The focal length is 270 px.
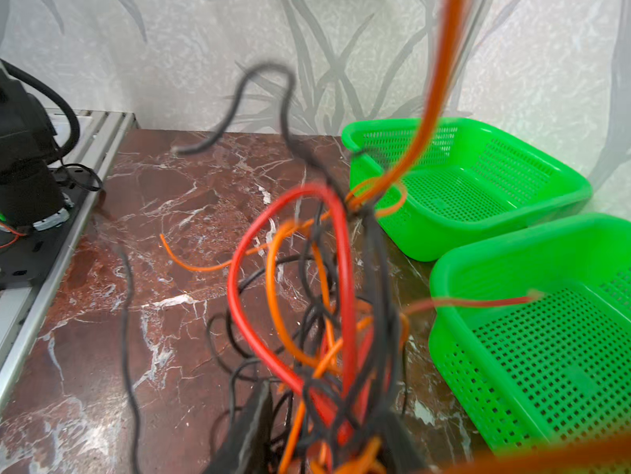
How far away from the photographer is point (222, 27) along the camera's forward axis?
1.679 ft

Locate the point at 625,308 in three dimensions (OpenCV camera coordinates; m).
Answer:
(0.418, 0.090, 0.362)

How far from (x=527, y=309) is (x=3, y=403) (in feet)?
1.775

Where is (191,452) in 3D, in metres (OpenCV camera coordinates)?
(-0.096, 0.154, 0.202)

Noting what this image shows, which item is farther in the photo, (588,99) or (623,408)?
(588,99)

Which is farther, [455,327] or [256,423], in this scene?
[455,327]

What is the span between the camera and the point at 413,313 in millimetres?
320

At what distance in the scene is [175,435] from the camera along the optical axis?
0.682 feet

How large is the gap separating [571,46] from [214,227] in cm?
64.6

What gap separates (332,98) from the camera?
652 millimetres

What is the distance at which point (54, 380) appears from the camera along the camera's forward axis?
0.721ft

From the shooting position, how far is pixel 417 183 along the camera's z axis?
0.535 meters

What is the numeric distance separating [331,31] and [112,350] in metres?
0.634

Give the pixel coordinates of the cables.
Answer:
(348, 295)

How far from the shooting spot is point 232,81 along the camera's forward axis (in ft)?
1.884

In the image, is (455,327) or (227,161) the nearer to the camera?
(455,327)

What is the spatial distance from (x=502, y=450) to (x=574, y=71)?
1.846ft

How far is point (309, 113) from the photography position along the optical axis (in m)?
0.662
